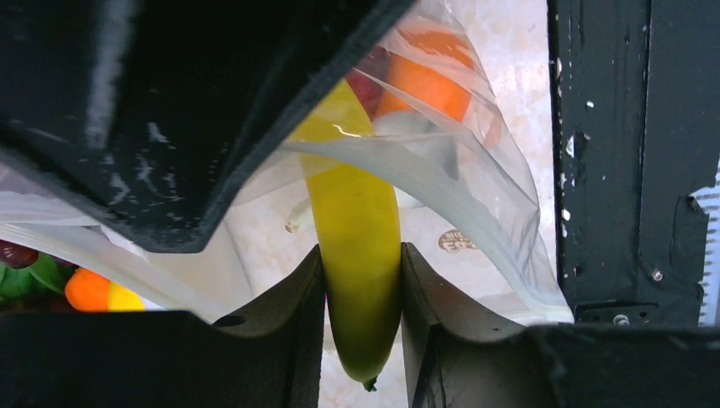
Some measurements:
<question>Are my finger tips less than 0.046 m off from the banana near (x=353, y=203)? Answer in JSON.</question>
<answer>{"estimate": true}</answer>
